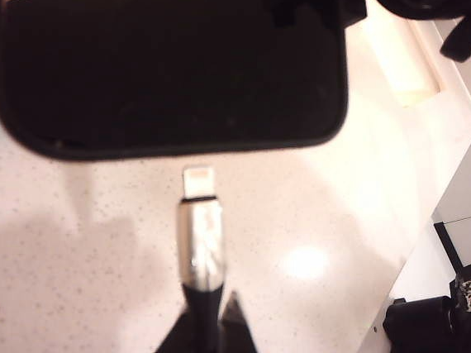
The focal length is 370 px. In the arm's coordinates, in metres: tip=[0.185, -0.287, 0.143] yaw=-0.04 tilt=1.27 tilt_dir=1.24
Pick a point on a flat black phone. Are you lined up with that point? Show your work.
Flat black phone: pixel (169, 59)
Going straight down, the gripper lands at: (91, 342)
Error right in the picture ~ -0.040 m (measured parallel to the ground, though from here the point appears right of the landing spot)
Error up in the picture ~ 0.034 m
Picture right, in the arm's axes = (cos(yaw), sin(yaw)) = (cos(-0.04), sin(-0.04)) = (0.999, -0.040)
Picture up, in the arm's axes = (-sin(yaw), cos(yaw)) = (0.040, 0.999)
Move = error right * picture right + error up * picture up = -0.040 * (0.999, -0.040) + 0.034 * (0.040, 0.999) = (-0.039, 0.036) m
New position = tip + move = (0.185, -0.287) + (-0.039, 0.036) = (0.146, -0.251) m
Length of the move = sqrt((-0.039)**2 + 0.036**2) = 0.053 m
Lined up (within 0.02 m)? 0.053 >= 0.02, so no
